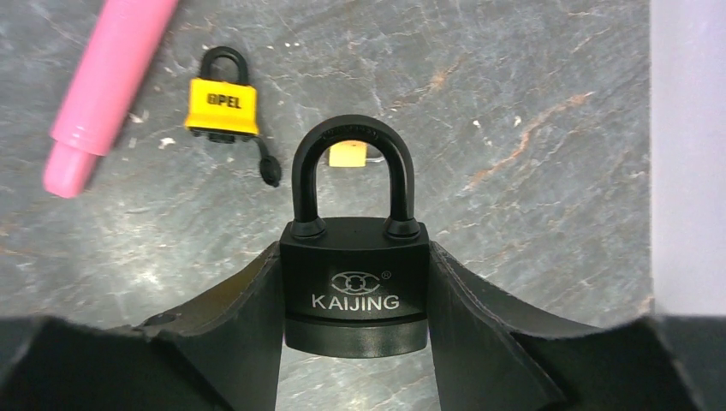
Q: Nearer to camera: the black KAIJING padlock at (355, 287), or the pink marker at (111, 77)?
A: the black KAIJING padlock
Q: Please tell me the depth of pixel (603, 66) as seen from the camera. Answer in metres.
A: 0.389m
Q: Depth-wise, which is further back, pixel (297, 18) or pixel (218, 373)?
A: pixel (297, 18)
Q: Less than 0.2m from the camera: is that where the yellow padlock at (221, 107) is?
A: no
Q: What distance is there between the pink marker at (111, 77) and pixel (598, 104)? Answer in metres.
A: 0.444m
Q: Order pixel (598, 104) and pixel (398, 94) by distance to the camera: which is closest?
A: pixel (398, 94)
